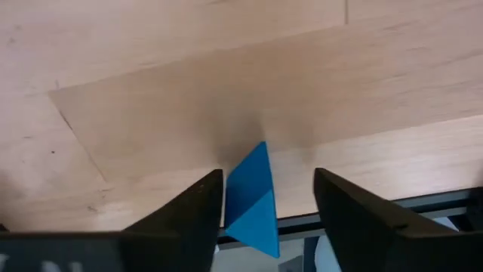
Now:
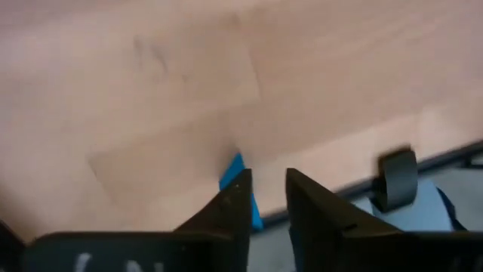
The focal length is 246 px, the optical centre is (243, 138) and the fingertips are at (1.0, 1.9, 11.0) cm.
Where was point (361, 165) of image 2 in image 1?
[459, 169]
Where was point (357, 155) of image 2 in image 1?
[453, 154]
